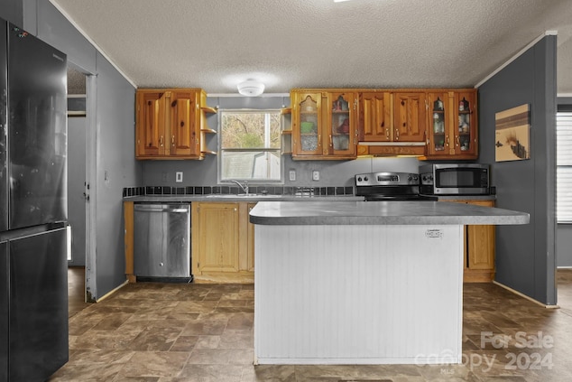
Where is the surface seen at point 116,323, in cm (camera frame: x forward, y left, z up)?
(278, 135, -106)

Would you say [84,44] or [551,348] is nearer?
[551,348]

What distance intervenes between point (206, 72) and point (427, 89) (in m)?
2.74

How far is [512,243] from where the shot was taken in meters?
3.68

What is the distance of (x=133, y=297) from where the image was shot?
137 inches

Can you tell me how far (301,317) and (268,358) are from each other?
1.03ft

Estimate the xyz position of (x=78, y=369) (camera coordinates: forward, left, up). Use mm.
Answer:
(2054, 1228, -1055)

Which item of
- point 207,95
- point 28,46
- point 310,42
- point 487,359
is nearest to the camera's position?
point 28,46

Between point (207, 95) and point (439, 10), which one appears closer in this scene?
point (439, 10)

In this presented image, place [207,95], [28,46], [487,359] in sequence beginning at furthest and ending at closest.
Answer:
[207,95]
[487,359]
[28,46]

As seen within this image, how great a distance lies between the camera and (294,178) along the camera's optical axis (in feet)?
15.6

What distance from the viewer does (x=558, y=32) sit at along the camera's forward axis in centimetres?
311

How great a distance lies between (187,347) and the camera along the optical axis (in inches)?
92.8

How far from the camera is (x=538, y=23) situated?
9.61 ft

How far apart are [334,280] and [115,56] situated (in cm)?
320

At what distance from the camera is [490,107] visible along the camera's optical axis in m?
4.14

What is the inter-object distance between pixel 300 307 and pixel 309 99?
9.97 feet

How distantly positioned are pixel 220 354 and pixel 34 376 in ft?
3.23

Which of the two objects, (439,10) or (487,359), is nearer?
(487,359)

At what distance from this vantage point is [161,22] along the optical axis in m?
2.88

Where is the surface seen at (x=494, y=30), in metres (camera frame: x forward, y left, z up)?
(3.00, -1.79, 1.38)

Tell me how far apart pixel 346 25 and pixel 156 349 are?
9.42 ft

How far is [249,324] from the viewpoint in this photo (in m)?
2.75
